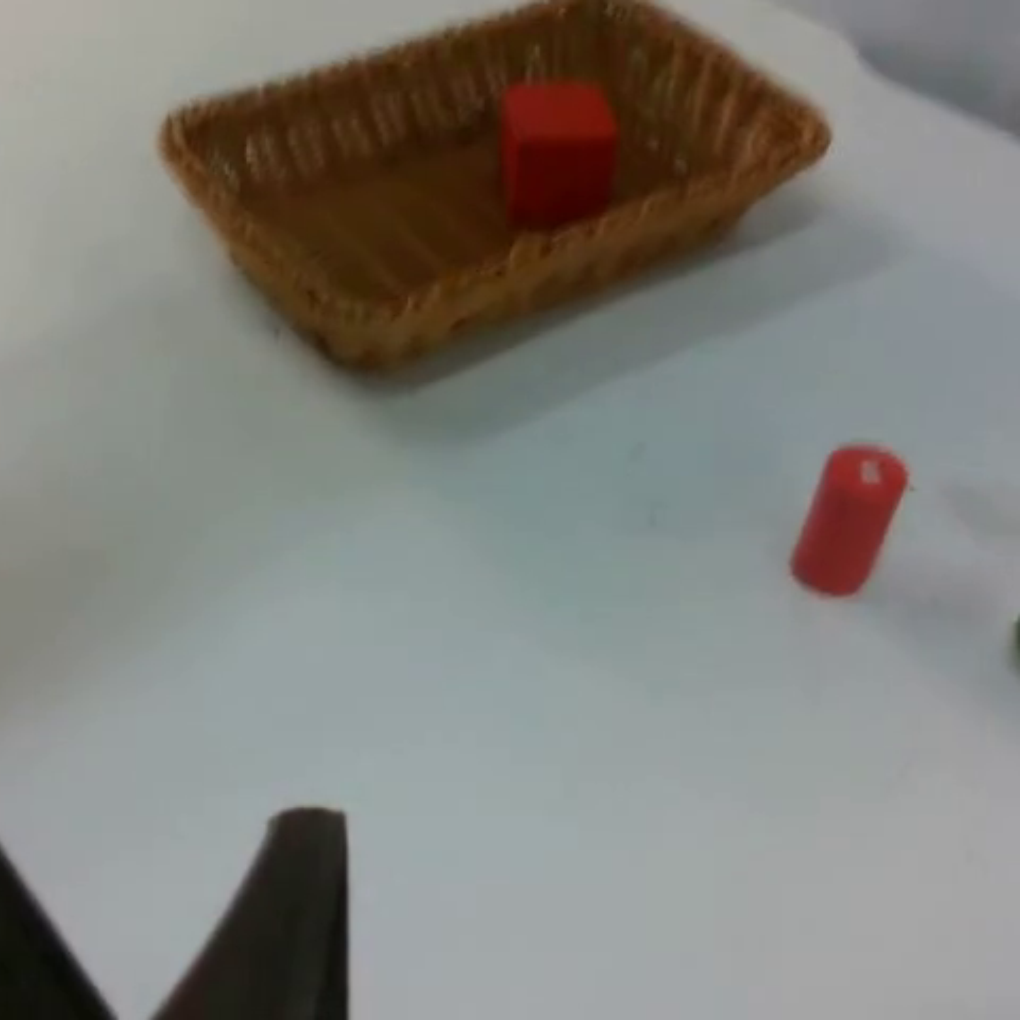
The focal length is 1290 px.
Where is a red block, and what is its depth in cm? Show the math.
Location: (559, 128)
Edge pixels: (502, 155), (615, 155)
Apparent span = 615 − 502 = 113 px
Physical span ≈ 5.3 cm
Depth = focal length × physical span / apparent span = 1290 × 5.3 / 113 = 60.5 cm
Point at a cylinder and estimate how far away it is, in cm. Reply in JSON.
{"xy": [861, 487], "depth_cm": 46.6}
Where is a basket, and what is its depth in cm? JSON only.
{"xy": [343, 179], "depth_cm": 68.2}
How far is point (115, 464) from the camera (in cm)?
56.3
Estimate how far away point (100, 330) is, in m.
0.62
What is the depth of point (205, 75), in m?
0.79
